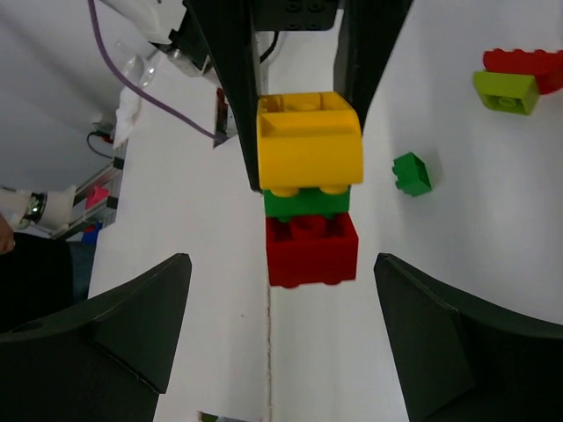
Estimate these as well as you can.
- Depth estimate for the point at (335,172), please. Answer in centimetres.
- The camera is 10.5 centimetres from the point at (335,172).
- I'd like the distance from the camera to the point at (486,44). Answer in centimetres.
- It's about 32.9 centimetres away.
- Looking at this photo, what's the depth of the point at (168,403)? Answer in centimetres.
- Around 51.3 centimetres.
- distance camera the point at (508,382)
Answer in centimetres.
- About 6.2 centimetres.
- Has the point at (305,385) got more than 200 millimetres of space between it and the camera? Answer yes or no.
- yes
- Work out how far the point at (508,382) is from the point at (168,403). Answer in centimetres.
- 56.1 centimetres
